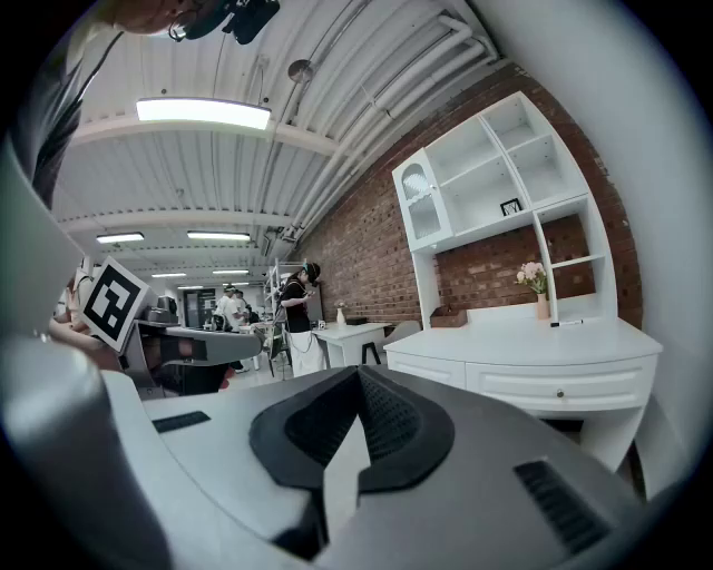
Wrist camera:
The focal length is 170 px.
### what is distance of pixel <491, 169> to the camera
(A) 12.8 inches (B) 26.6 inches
B

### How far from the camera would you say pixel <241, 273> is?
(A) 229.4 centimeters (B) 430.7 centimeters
B

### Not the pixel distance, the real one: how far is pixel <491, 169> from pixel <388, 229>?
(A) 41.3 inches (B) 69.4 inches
A

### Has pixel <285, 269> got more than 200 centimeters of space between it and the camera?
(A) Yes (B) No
A

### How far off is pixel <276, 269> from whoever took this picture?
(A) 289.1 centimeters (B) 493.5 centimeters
A

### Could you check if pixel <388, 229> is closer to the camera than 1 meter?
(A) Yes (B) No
B

